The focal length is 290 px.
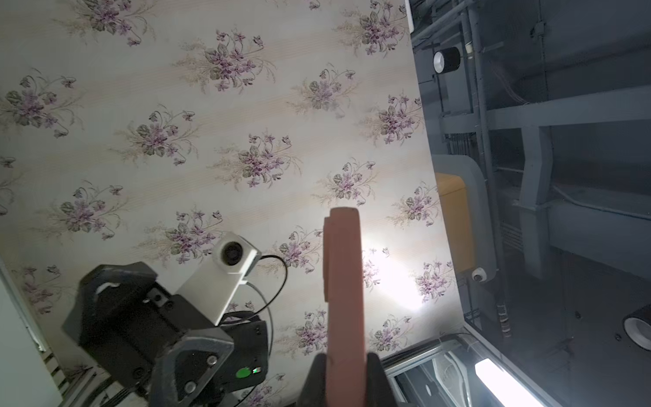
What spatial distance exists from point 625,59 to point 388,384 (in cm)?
277.9

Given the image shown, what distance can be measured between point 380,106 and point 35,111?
2.367 ft

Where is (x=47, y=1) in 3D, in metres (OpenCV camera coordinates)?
(-0.518, -0.355, 0.583)

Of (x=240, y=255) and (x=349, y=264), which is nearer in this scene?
(x=349, y=264)

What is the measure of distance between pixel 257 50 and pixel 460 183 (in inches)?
81.80

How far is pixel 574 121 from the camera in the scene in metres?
1.68

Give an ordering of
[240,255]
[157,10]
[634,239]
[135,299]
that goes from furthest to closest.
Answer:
[634,239] → [157,10] → [240,255] → [135,299]

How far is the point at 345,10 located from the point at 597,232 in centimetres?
212.5

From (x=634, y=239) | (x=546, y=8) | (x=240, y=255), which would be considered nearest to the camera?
(x=240, y=255)

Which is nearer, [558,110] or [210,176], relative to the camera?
[210,176]

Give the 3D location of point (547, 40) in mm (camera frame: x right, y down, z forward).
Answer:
(1850, -1262, 2278)

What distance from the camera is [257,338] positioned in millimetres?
349

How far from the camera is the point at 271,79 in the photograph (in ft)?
2.25

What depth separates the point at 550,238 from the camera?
7.045 ft

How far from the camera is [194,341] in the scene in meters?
0.22

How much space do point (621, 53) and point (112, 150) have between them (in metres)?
2.81

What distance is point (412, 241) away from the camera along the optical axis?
825 millimetres

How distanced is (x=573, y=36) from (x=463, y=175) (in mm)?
1242

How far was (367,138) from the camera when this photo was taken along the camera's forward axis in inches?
29.60

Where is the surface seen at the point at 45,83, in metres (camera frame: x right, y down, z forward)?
(-0.541, -0.219, 0.607)

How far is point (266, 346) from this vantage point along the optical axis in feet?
1.15

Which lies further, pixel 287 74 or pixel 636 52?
pixel 636 52

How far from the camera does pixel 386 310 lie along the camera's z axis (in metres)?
0.84
